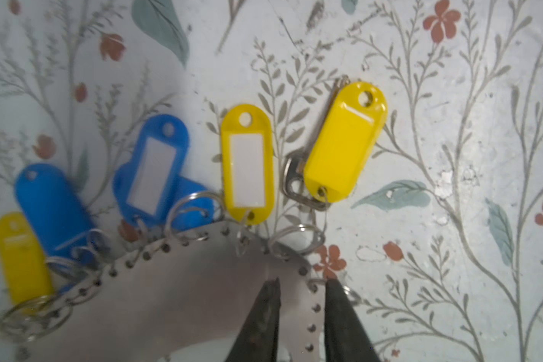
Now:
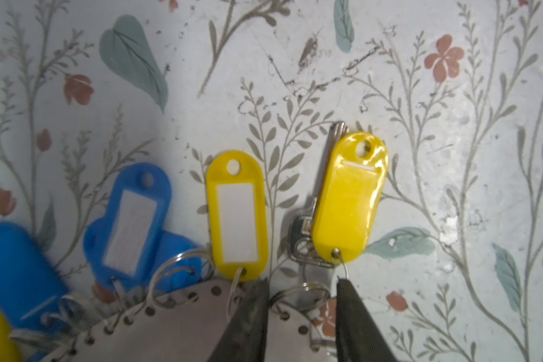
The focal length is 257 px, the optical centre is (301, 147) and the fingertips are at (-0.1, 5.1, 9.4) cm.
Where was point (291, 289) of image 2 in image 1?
[290, 230]
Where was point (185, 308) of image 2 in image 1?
[197, 245]
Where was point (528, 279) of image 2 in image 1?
[520, 235]
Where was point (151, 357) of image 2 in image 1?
[167, 287]
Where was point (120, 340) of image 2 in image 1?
[140, 273]
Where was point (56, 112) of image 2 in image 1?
[93, 67]
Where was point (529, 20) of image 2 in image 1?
out of view
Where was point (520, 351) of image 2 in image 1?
[512, 305]
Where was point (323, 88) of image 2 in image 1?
[328, 48]
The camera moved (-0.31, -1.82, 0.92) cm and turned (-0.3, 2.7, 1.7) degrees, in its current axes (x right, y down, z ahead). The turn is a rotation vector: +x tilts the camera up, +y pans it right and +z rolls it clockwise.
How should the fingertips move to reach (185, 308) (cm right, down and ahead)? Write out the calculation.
Match in image 1: (197, 245)
Lens distortion: small
With the camera's turn undone = (197, 245) rotated by (0.3, -2.7, -1.7) degrees = (186, 249)
Shift in y = 249 - 308 = -59 px
Pixels from centre = 249 - 147 = 102 px
Depth = (focal length * move down - pixels from centre * move ahead) / shift = (257 * (-1.82) - 102 * 0.92) / (-59) = (-467.74 - 93.84) / (-59) = -561.58 / (-59) = 9.5 cm
Right of the camera ≈ -4.3 cm
Down from the camera ≈ 5.6 cm
From the fingertips = (right, down, depth) - fingertips = (-4.3, 5.6, 9.5) - (-0.1, 5.1, 9.4) = (-4.2, 0.5, 0.1) cm
Would the fingertips close on that exact spot? maybe
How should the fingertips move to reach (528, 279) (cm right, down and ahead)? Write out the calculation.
Match in image 1: (520, 235)
Lens distortion: small
With the camera's turn undone = (520, 235) rotated by (0.3, -2.7, -1.7) degrees = (502, 224)
Shift in y = 224 - 279 = -55 px
Pixels from centre = 224 - 147 = 77 px
Depth = (focal length * move down - pixels from centre * move ahead) / shift = (257 * (-1.82) - 77 * 0.92) / (-55) = (-467.74 - 70.84) / (-55) = -538.58 / (-55) = 9.8 cm
Right of the camera ≈ 8.7 cm
Down from the camera ≈ 4.7 cm
From the fingertips = (right, down, depth) - fingertips = (8.7, 4.7, 9.8) - (-0.1, 5.1, 9.4) = (8.8, -0.4, 0.4) cm
Would the fingertips close on that exact spot? no
